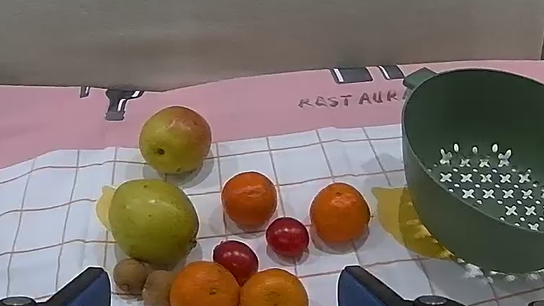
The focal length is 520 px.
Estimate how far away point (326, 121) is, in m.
0.53
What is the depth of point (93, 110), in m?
0.57
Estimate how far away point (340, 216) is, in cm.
38.7
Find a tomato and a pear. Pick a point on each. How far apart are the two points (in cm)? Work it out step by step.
Tomato: pixel (288, 236), depth ≈ 39.1 cm
Pear: pixel (151, 217), depth ≈ 37.3 cm
Offset in the image plane ≈ 10.2 cm
Depth offset = 39.1 − 37.3 = 1.8 cm
Total distance = √(offset in the image plane² + depth offset²) = √(10.2² + 1.8²) = 10.4 cm
